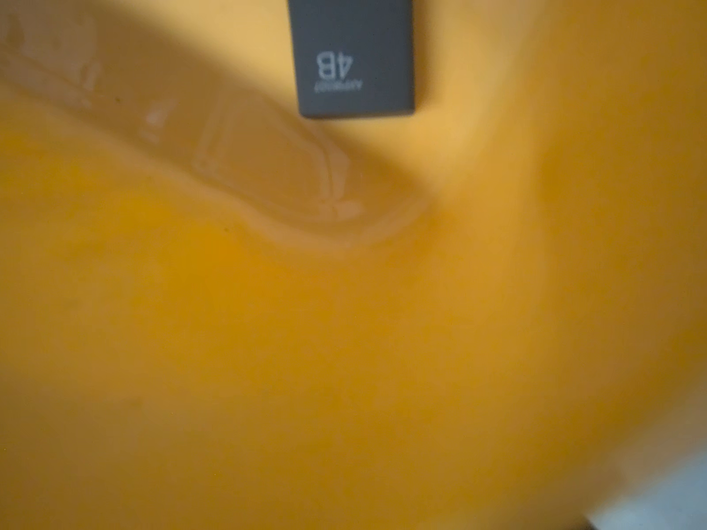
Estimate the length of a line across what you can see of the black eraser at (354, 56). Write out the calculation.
True span ≈ 2.4 cm
Edges: (294, 59), (412, 55)
Span in pixels = sqrt((412 - 294)^2 + (59 - 55)^2) = 118 px
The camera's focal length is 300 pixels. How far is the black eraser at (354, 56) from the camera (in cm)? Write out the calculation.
Depth = focal length * true span / span in pixels = 300 * 2.4 / 118 = 6.1 cm
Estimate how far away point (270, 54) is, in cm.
6.7
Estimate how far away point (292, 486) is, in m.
0.08
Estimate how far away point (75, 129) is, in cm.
7.1
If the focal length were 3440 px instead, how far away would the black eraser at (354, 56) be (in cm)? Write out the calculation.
Depth = focal length * true span / span in pixels = 3440 * 2.4 / 118 = 70.0 cm
